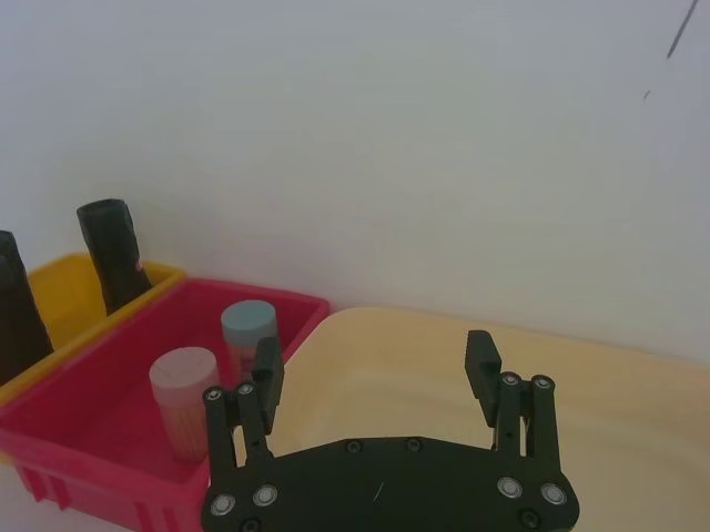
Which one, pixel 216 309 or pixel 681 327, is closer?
pixel 681 327

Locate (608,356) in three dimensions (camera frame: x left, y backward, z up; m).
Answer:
(-0.210, -0.362, -0.076)

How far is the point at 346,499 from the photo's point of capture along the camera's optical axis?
0.103 meters

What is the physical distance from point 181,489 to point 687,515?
340 mm

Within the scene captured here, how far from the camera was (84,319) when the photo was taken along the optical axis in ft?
1.729

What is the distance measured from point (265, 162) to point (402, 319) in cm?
20.2

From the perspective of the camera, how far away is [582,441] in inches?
13.85

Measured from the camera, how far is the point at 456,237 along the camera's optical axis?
1.265 feet

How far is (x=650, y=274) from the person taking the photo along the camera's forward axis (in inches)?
13.36

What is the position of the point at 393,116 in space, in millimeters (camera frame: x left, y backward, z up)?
(-30, -360, 123)

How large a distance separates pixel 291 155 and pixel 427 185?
13.3 centimetres

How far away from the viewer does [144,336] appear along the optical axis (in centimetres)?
42.9

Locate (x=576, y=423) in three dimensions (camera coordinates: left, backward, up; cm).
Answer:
(-18.6, -36.7, -13.5)

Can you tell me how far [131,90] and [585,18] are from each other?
0.410m

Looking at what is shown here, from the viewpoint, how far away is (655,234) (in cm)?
32.6

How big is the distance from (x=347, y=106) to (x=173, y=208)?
23.6 centimetres

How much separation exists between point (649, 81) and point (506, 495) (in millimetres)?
300

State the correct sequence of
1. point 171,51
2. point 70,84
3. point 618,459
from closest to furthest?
point 618,459 → point 171,51 → point 70,84

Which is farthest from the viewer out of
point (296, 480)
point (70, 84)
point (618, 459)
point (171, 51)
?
point (70, 84)

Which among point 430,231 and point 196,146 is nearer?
point 430,231

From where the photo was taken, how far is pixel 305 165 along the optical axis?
411mm

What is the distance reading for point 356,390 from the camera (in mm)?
419

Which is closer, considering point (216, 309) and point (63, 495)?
point (63, 495)
